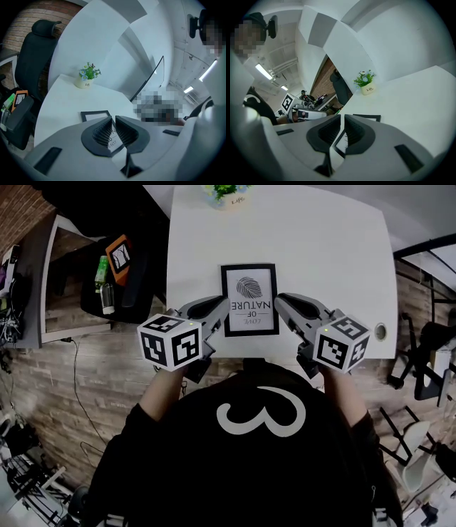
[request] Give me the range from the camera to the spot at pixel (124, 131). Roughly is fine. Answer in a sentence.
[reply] It's roughly 3 in from the lens.
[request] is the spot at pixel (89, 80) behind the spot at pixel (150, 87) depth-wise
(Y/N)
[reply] N
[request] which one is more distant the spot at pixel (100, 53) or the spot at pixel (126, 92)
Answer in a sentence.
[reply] The spot at pixel (126, 92) sits farther back.
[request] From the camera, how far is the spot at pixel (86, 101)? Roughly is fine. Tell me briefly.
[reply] About 11 in from the camera.
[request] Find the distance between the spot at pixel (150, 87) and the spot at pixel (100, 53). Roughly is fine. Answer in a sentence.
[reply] It comes to 45 in.
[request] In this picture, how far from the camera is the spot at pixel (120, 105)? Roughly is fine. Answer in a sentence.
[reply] It's 19 in away.
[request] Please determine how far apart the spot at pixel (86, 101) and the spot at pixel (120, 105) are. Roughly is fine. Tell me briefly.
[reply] Around 12 in, point to point.
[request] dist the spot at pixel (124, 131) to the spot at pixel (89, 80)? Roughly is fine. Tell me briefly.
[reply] approx 14 in
